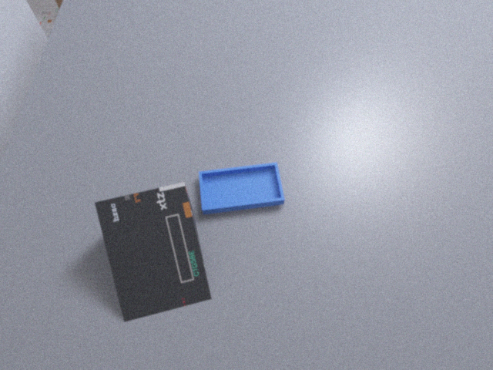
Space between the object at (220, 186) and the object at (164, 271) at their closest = 10 millimeters
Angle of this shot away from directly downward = 28 deg
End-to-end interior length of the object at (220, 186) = 78 millimeters
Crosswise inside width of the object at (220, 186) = 39 millimeters
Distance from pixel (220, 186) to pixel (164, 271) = 107 millimeters
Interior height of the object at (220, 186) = 8 millimeters
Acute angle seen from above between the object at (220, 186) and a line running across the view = 8 deg
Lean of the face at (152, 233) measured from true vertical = 60 deg
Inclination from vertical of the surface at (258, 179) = 90 deg
